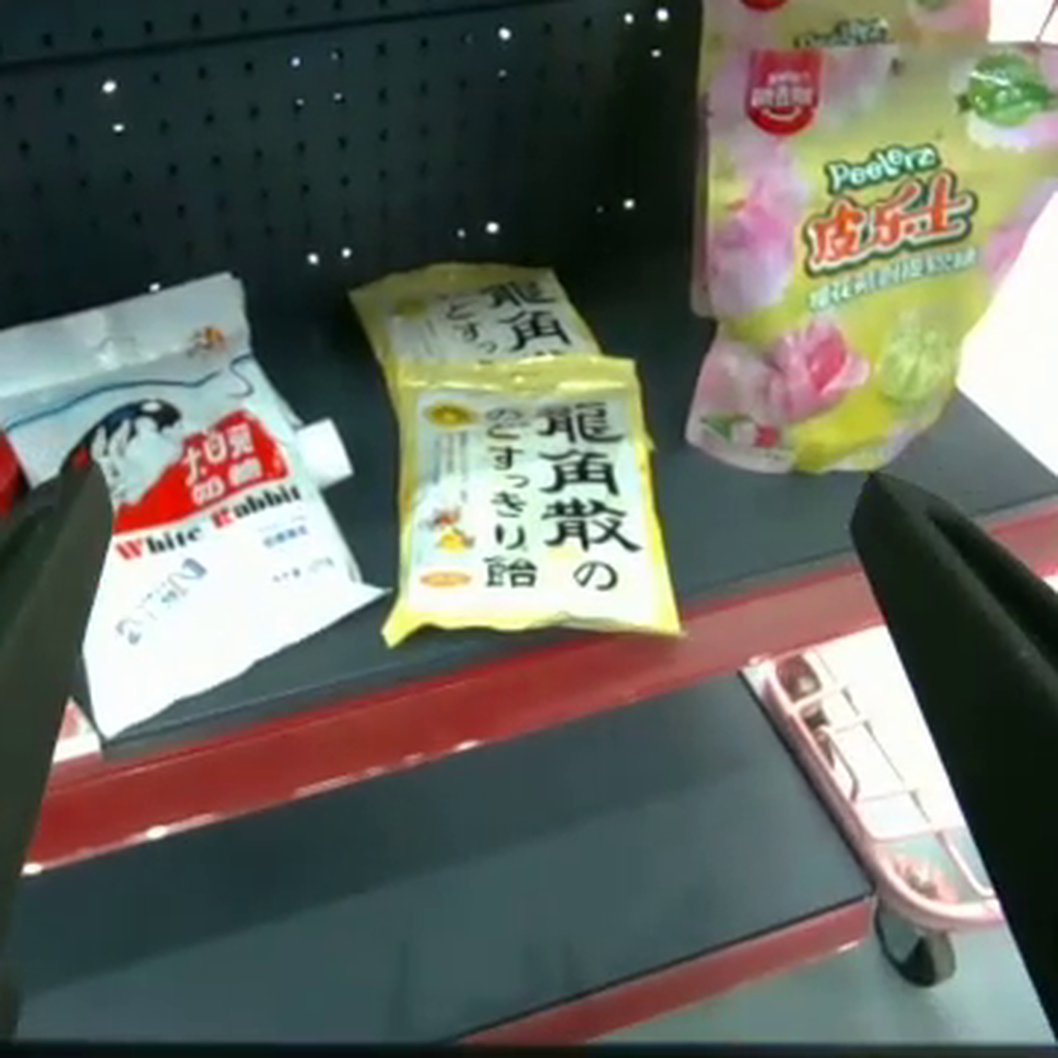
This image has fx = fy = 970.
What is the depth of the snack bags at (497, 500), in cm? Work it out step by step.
Real span: about 12.0 cm
Edges: (401, 505), (651, 494)
Span in pixels = sqrt((651 - 401)^2 + (505 - 494)^2) = 250 px
Depth = focal length * real span / span in pixels = 970 * 12.0 / 250 = 46.6 cm
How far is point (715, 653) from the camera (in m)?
0.468
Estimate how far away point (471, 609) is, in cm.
42.0
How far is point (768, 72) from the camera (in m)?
0.419
